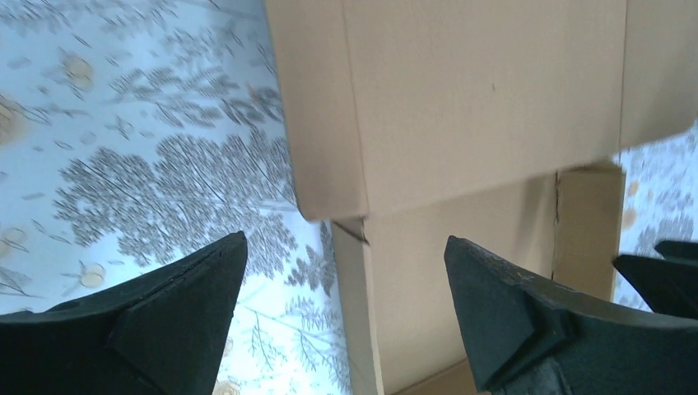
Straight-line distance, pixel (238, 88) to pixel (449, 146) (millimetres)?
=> Measured in 3D, the distance from pixel (238, 88) to pixel (449, 146) is 140 mm.
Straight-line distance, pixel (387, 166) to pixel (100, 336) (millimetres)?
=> Measured in 3D, the distance from pixel (387, 166) to pixel (100, 336) is 166 mm.
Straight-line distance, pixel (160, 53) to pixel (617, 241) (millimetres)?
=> Measured in 3D, the distance from pixel (160, 53) to pixel (617, 241) is 401 mm.
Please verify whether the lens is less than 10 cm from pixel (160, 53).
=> no
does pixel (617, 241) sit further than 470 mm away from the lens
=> no
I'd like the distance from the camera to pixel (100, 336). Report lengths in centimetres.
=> The depth of pixel (100, 336) is 6.3 cm.
